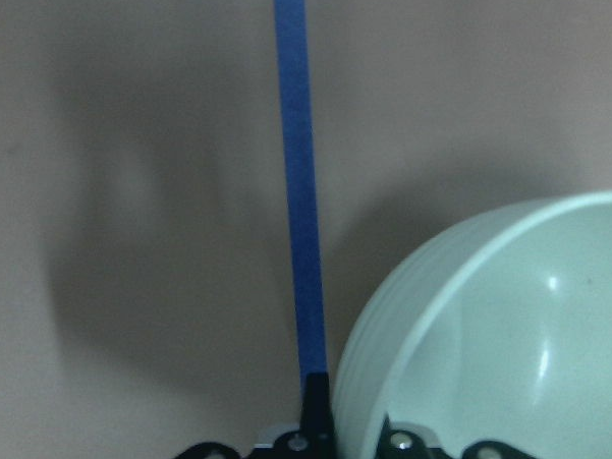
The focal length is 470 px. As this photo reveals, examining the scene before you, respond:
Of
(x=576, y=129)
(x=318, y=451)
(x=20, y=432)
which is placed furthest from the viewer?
(x=576, y=129)

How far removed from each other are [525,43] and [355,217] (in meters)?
0.09

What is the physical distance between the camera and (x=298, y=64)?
0.532 ft

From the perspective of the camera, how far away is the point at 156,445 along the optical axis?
170 mm

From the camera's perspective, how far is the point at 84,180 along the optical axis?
15.4 centimetres

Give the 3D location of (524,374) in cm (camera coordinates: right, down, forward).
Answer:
(8.6, 5.7, 18.6)

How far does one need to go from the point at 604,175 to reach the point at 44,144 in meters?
0.21

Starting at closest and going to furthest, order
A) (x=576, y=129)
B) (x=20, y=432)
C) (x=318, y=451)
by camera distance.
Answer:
(x=318, y=451) < (x=20, y=432) < (x=576, y=129)

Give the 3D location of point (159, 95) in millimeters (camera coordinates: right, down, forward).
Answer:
(-48, -44, 155)

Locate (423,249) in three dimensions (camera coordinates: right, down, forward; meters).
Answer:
(0.038, 0.007, 0.153)

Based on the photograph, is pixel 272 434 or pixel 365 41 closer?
pixel 272 434

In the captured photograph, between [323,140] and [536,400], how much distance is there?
0.434 ft

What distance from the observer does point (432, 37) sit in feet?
0.56

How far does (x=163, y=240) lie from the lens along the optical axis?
162mm

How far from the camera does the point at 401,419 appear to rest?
12.9 centimetres

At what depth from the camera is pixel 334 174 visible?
6.67 inches

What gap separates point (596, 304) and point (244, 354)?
0.13 metres

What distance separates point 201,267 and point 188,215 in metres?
0.02

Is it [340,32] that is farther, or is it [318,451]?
[340,32]

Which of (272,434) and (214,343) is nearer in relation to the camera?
(272,434)

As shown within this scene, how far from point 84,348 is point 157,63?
0.325 ft

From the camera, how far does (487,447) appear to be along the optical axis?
0.356ft

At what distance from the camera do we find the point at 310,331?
0.18m
